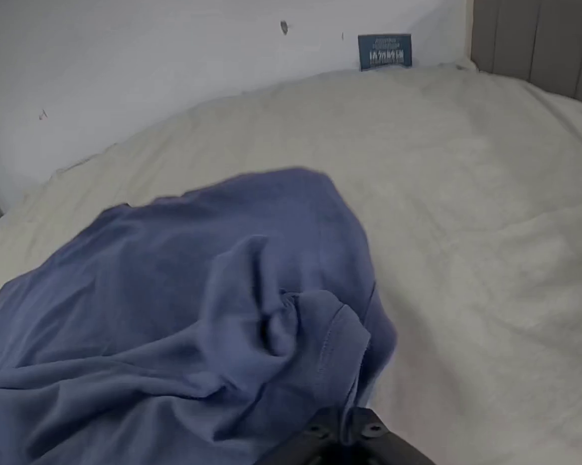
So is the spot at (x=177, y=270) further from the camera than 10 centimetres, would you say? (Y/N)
Y
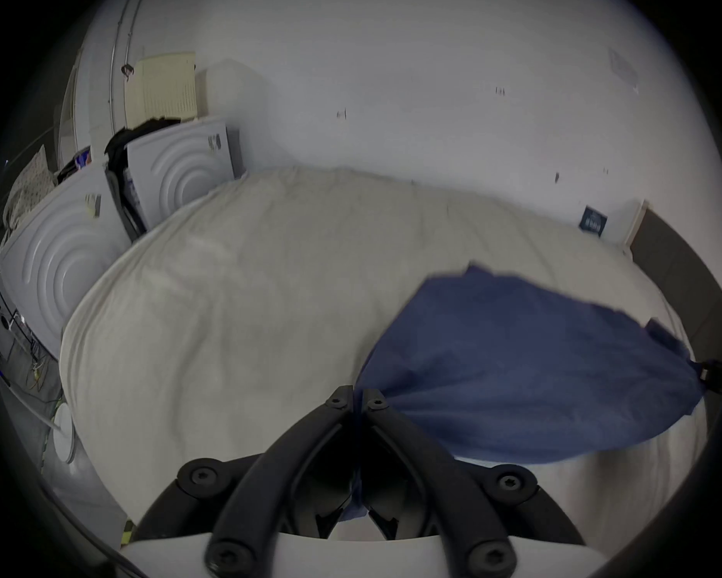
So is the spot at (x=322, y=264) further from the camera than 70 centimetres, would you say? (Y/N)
N
